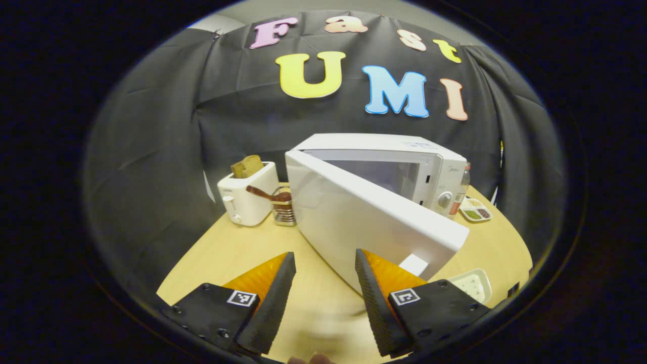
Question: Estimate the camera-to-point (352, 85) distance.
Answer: Its depth is about 0.63 m.

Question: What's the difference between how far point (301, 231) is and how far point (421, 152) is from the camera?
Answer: About 0.15 m further away.

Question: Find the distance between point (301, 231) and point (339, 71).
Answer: It's about 0.81 m.

